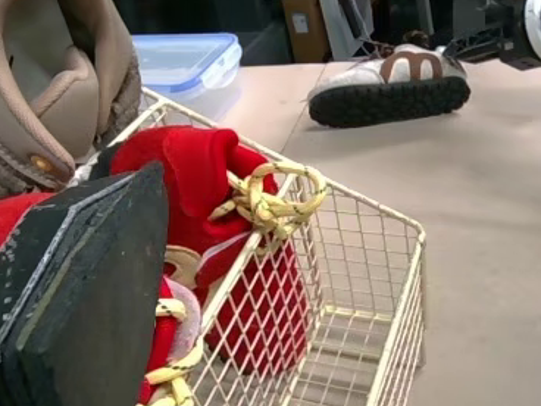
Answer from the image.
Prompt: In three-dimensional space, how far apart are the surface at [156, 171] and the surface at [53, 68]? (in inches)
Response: 7.9

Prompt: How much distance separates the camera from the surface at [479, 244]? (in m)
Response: 0.415

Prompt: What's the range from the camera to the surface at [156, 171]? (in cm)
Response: 9.8

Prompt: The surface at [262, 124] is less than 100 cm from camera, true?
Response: yep

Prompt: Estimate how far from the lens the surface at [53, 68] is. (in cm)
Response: 27.1

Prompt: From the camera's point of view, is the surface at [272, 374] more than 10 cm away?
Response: yep

